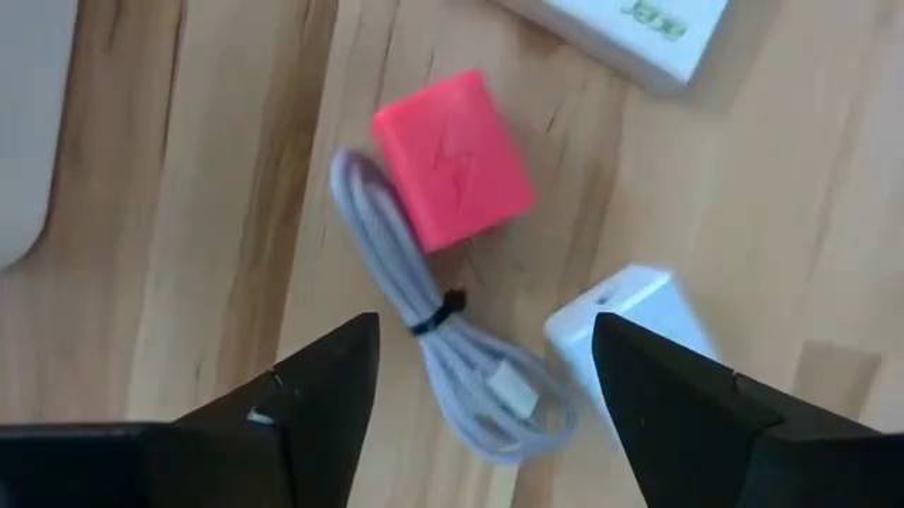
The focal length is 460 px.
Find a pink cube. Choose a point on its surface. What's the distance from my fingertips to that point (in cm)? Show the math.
Where the fingertips would meet: pixel (498, 337), depth ≈ 11.0 cm
Pink cube: pixel (452, 162), depth ≈ 11.6 cm
Forward = object depth - fingertip depth = 11.6 - 11.0 = 0.6 cm
Right of the fingertips ≈ -1.1 cm
Down from the fingertips ≈ -4.3 cm
Total distance = √(forward² + right² + down²) = √(0.6² + (-1.1)² + (-4.3)²) = 4.5 cm
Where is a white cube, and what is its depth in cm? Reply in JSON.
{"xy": [664, 311], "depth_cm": 13.0}
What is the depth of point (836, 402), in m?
0.171
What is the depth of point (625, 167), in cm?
15.6
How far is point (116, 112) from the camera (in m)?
0.140
